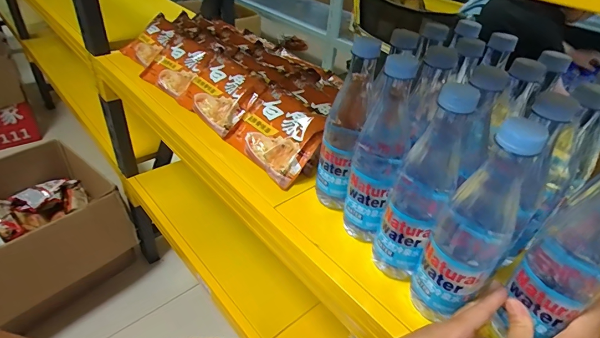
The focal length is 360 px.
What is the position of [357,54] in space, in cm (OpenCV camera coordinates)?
(6.4, -12.7, 40.0)

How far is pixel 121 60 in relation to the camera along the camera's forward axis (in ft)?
2.738

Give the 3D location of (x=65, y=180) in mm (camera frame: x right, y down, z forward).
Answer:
(-810, 38, 1246)

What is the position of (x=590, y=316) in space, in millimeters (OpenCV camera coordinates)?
(249, 126, 308)

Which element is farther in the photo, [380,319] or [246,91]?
[246,91]

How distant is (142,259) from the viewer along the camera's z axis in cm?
132.2

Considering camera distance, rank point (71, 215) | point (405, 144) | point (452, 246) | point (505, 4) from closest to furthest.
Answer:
1. point (452, 246)
2. point (405, 144)
3. point (71, 215)
4. point (505, 4)

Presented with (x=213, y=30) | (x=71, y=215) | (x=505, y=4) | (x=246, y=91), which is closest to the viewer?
(x=246, y=91)

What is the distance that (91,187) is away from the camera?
1336mm

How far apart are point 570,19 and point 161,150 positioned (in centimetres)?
133.2

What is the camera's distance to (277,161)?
21.83 inches

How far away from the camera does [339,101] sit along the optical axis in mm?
443

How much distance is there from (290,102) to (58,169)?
1.121 m

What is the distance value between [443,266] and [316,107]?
1.157 ft

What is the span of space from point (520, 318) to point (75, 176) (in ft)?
4.639

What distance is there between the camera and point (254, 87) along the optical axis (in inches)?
25.56

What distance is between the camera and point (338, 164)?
46.5cm

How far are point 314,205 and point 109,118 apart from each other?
0.774m

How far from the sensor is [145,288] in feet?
4.115

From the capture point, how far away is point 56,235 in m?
1.003

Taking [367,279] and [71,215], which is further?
[71,215]

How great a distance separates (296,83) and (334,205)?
0.252m

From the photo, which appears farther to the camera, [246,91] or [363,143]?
[246,91]
